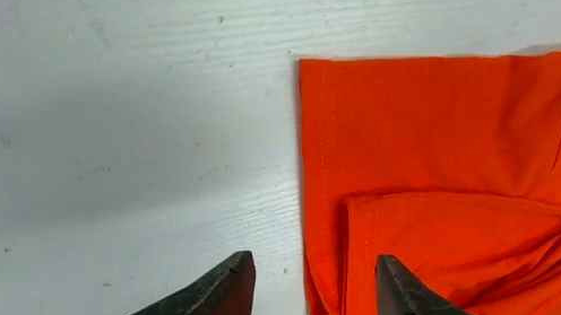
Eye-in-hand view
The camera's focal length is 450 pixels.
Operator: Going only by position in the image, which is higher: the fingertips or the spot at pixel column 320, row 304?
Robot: the fingertips
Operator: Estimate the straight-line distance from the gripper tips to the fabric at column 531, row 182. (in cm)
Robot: 20.2
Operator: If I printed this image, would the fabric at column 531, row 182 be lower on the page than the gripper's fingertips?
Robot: no
